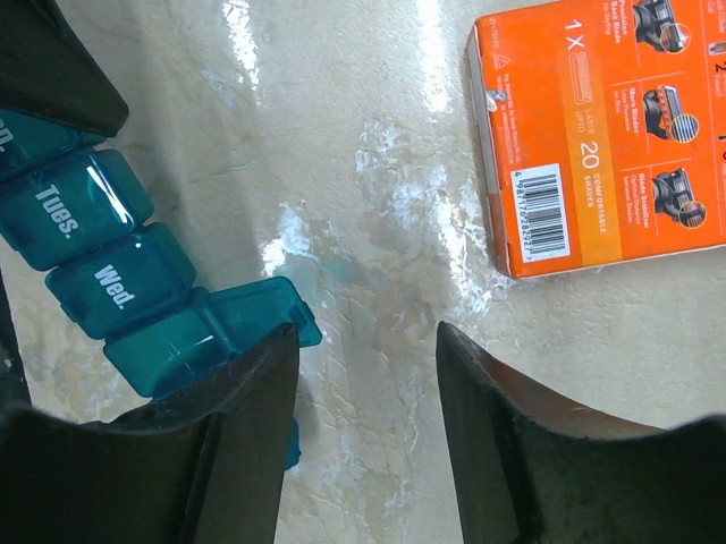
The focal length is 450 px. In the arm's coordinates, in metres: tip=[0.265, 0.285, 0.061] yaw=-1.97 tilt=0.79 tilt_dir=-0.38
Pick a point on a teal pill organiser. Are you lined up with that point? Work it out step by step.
Teal pill organiser: pixel (66, 209)
Where the gripper would land if it went straight down: (371, 309)
Error right in the picture ≈ -0.093 m
Error up in the picture ≈ 0.040 m
Picture right, in the arm's axes = (cos(yaw), sin(yaw)) = (cos(-1.97), sin(-1.97)) = (-0.389, -0.921)
Picture up, in the arm's axes = (-sin(yaw), cos(yaw)) = (0.921, -0.389)
Move = error right · picture right + error up · picture up = -0.093 · (-0.389, -0.921) + 0.040 · (0.921, -0.389) = (0.073, 0.070) m
Target = tip + move = (0.265, 0.285) + (0.073, 0.070) = (0.338, 0.355) m
Length of the move = √(0.073² + 0.070²) = 0.101 m
Lined up (within 0.02 m)? 0.101 ≥ 0.02, so no
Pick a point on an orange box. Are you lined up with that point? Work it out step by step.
Orange box: pixel (598, 95)
Where the gripper would land if it went straight down: (371, 309)
Error right in the picture ≈ 0.084 m
Error up in the picture ≈ 0.083 m
Picture right, in the arm's axes = (cos(yaw), sin(yaw)) = (cos(-1.97), sin(-1.97)) = (-0.389, -0.921)
Picture up, in the arm's axes = (-sin(yaw), cos(yaw)) = (0.921, -0.389)
Move = error right · picture right + error up · picture up = 0.084 · (-0.389, -0.921) + 0.083 · (0.921, -0.389) = (0.044, -0.110) m
Target = tip + move = (0.265, 0.285) + (0.044, -0.110) = (0.309, 0.175) m
Length of the move = √(0.044² + (-0.110)²) = 0.118 m
Lined up (within 0.02 m)? 0.118 ≥ 0.02, so no
